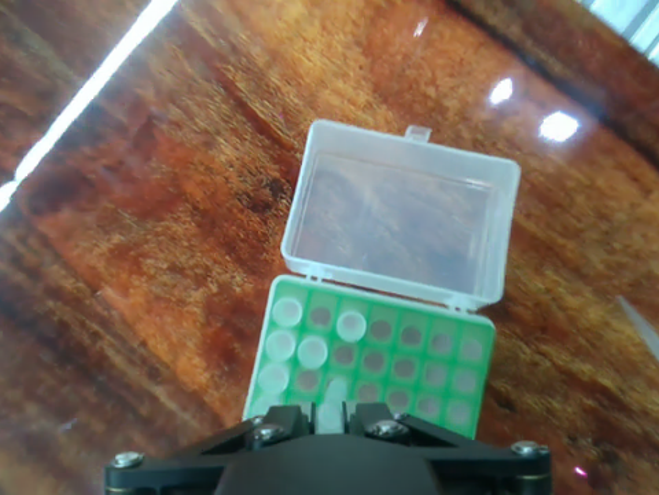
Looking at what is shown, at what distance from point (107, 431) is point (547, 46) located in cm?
44.1

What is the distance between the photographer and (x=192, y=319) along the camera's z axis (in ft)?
1.55

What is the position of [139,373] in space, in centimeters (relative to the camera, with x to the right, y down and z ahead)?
(-14.4, 9.5, 47.3)

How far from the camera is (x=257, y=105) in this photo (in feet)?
1.54

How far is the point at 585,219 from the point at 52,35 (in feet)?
1.40

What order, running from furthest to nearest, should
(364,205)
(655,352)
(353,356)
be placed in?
(655,352) → (364,205) → (353,356)

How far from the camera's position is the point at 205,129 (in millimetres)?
471

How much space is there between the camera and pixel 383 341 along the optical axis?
0.33m

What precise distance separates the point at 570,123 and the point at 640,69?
0.07 m

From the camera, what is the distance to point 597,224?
0.47m

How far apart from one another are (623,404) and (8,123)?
0.51m

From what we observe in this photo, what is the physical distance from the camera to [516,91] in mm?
467

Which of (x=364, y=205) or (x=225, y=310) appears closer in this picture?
(x=364, y=205)

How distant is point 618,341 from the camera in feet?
1.53

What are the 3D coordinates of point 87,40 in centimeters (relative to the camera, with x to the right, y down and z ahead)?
(-18.3, -15.6, 47.2)

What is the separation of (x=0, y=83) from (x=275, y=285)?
0.30 m

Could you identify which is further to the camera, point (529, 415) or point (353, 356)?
point (529, 415)

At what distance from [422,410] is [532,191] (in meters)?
0.21

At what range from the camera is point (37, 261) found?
474 millimetres

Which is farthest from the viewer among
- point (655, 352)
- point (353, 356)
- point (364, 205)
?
point (655, 352)

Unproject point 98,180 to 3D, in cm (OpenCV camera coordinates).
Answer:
(-17.5, -5.0, 47.3)

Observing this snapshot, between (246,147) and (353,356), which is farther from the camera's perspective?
(246,147)

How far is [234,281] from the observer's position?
0.47m
